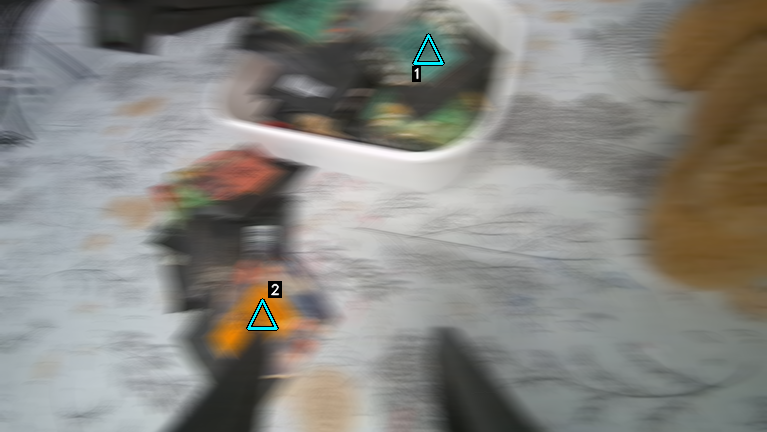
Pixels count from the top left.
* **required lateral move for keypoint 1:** Right
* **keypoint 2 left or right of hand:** Left
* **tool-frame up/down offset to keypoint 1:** Up: 7cm
